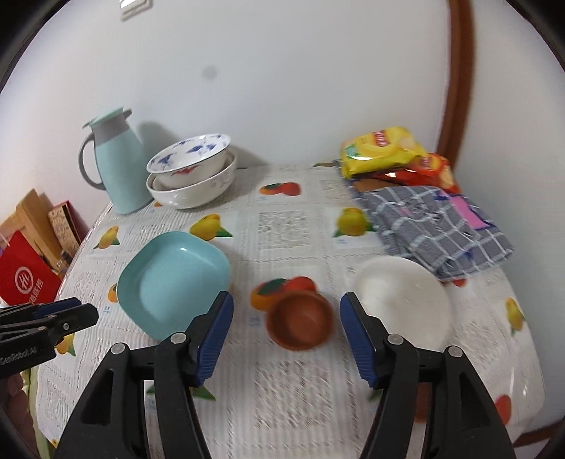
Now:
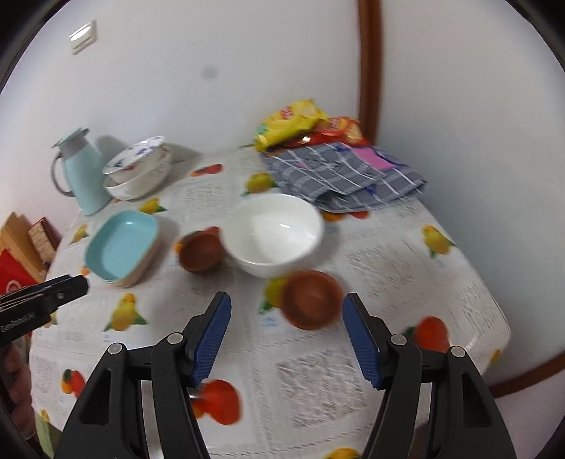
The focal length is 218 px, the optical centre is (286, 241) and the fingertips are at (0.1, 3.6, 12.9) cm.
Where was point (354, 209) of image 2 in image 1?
[456, 277]
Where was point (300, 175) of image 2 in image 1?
[416, 232]
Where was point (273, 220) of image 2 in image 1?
[396, 291]
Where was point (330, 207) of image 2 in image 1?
[440, 274]
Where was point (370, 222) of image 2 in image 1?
[466, 291]
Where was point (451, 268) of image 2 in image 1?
[522, 346]
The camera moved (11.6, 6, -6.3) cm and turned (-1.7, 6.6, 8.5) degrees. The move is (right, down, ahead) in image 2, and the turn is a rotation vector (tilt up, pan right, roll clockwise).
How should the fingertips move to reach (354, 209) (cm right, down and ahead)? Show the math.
Match in image 1: (456, 277)
Lens distortion: too large to triangulate
Estimated depth ~ 33.5 cm
Right of the camera ~ 10.7 cm
Down from the camera ~ -5.0 cm
From the fingertips = (right, down, depth) - fingertips = (10.7, -5.0, 33.5) - (0.1, 3.6, 12.9) = (10.6, -8.6, 20.6) cm
Would the fingertips close on that exact spot? no
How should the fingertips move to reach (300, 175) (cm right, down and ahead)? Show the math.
Match in image 1: (416, 232)
Lens distortion: too large to triangulate
Estimated depth ~ 33.5 cm
Right of the camera ~ 2.2 cm
Down from the camera ~ -10.4 cm
From the fingertips = (right, down, depth) - fingertips = (2.2, -10.4, 33.5) - (0.1, 3.6, 12.9) = (2.1, -14.0, 20.6) cm
Would the fingertips close on that exact spot? no
